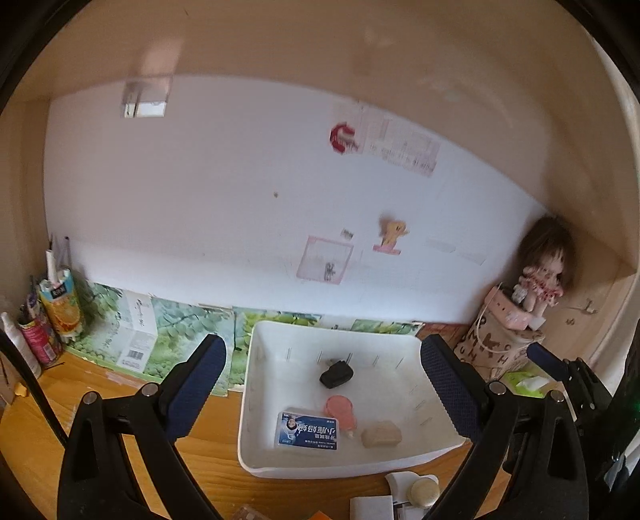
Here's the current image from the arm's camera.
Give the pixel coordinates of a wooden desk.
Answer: column 148, row 443
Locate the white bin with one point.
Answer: column 256, row 400
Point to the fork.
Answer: No fork in view
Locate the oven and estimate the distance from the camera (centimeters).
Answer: Oven not visible
